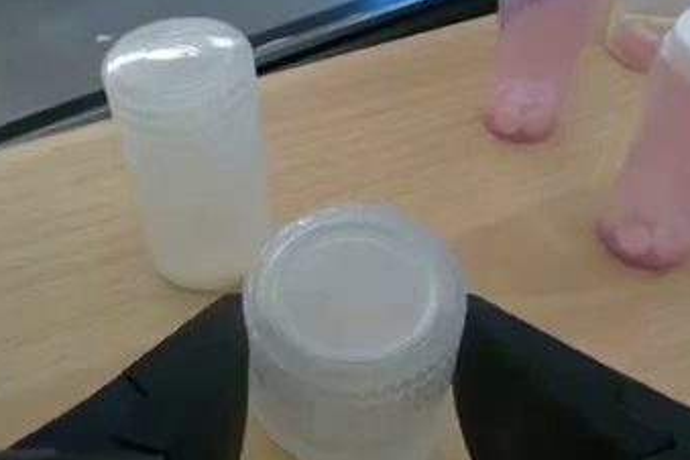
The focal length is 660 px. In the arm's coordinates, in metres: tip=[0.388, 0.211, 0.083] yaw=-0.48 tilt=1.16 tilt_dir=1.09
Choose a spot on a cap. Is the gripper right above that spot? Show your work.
Cap: at (273, 347)
Where the gripper would land: (349, 334)
Offset right in the picture ≈ -0.012 m
Offset up in the picture ≈ -0.014 m
Picture right, in the arm's axes = (cos(yaw), sin(yaw)) = (cos(-0.48), sin(-0.48)) = (0.887, -0.462)
Picture up, in the arm's axes = (-sin(yaw), cos(yaw)) = (0.462, 0.887)
Move = offset right × picture right + offset up × picture up = -0.012 × (0.887, -0.462) + (-0.014) × (0.462, 0.887) = (-0.017, -0.007) m
Target = tip + move = (0.388, 0.211) + (-0.017, -0.007) = (0.371, 0.204) m
Distance to move = √((-0.017)² + (-0.007)²) = 0.018 m
Lined up (within 0.02 m)? 0.018 < 0.02, so yes
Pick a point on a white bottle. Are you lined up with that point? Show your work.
White bottle: at (182, 153)
Where the gripper would land: (349, 334)
Offset right in the picture ≈ -0.032 m
Offset up in the picture ≈ 0.043 m
Picture right, in the arm's axes = (cos(yaw), sin(yaw)) = (cos(-0.48), sin(-0.48)) = (0.887, -0.462)
Picture up, in the arm's axes = (-sin(yaw), cos(yaw)) = (0.462, 0.887)
Move = offset right × picture right + offset up × picture up = -0.032 × (0.887, -0.462) + 0.043 × (0.462, 0.887) = (-0.009, 0.053) m
Target = tip + move = (0.388, 0.211) + (-0.009, 0.053) = (0.379, 0.264) m
Distance to move = √((-0.009)² + 0.053²) = 0.054 m
Lined up (within 0.02 m)? 0.054 ≥ 0.02, so no
